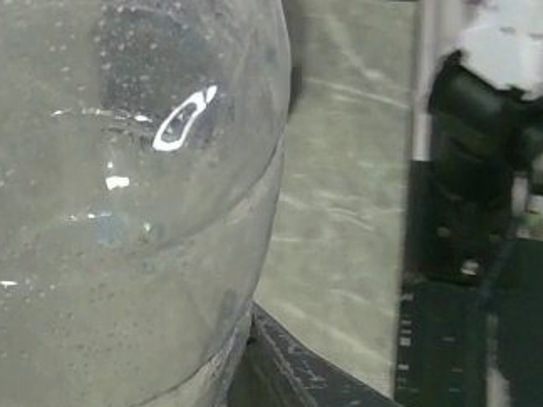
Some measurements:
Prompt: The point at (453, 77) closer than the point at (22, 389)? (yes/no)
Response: no

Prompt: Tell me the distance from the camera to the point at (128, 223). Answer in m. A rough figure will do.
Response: 0.11 m

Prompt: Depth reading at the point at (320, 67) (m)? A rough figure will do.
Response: 0.74 m

